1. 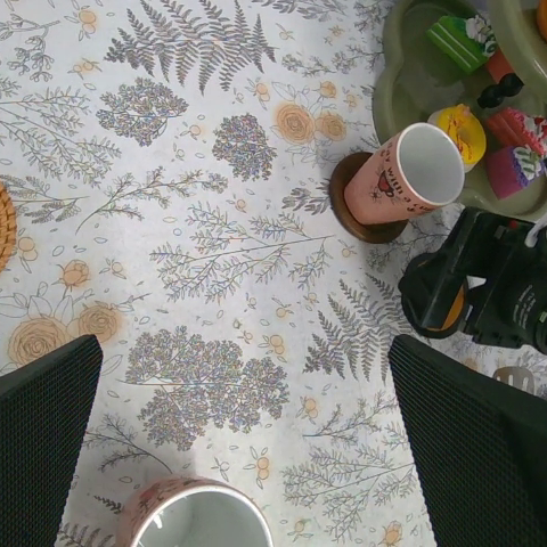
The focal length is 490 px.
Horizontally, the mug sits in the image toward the right.
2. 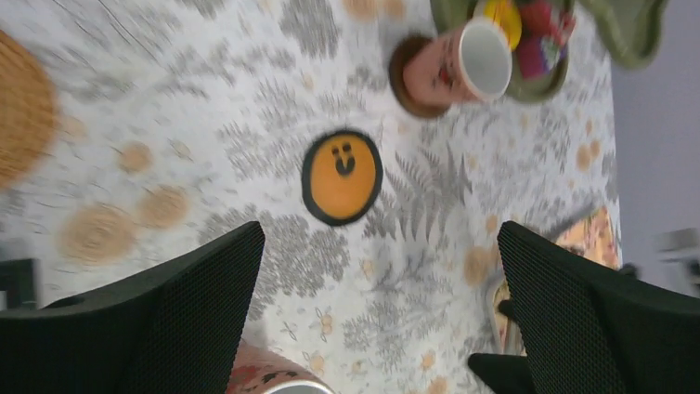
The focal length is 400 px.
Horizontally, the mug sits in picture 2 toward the right.
